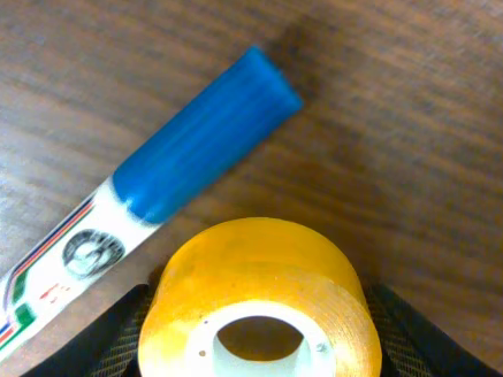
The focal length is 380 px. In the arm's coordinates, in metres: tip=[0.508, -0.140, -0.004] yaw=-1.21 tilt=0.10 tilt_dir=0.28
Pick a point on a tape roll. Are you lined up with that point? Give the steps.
Tape roll: at (258, 272)
Going straight down, the gripper lands at: (262, 296)
Error right in the image ≈ 0.000 m
Error up in the image ≈ 0.022 m
Image right, in the arm's axes = (cos(yaw), sin(yaw)) = (cos(-1.21), sin(-1.21)) = (0.353, -0.936)
Image up, in the arm's axes = (-sin(yaw), cos(yaw)) = (0.936, 0.353)
Move = error right × image right + error up × image up = 0.000 × (0.353, -0.936) + 0.022 × (0.936, 0.353) = (0.021, 0.008) m
New position = tip + move = (0.508, -0.140) + (0.021, 0.008) = (0.529, -0.132) m
Length of the move = √(0.021² + 0.008²) = 0.022 m
Lined up (within 0.02 m)? 0.022 ≥ 0.02, so no
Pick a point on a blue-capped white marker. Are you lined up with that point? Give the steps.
Blue-capped white marker: at (248, 101)
Going straight down, the gripper lands at: (262, 296)
Error right in the image ≈ -0.002 m
Error up in the image ≈ 0.053 m
Image right, in the arm's axes = (cos(yaw), sin(yaw)) = (cos(-1.21), sin(-1.21)) = (0.353, -0.936)
Image up, in the arm's axes = (-sin(yaw), cos(yaw)) = (0.936, 0.353)
Move = error right × image right + error up × image up = -0.002 × (0.353, -0.936) + 0.053 × (0.936, 0.353) = (0.049, 0.021) m
New position = tip + move = (0.508, -0.140) + (0.049, 0.021) = (0.557, -0.119) m
Length of the move = √(0.049² + 0.021²) = 0.053 m
Lined up (within 0.02 m)? 0.053 ≥ 0.02, so no
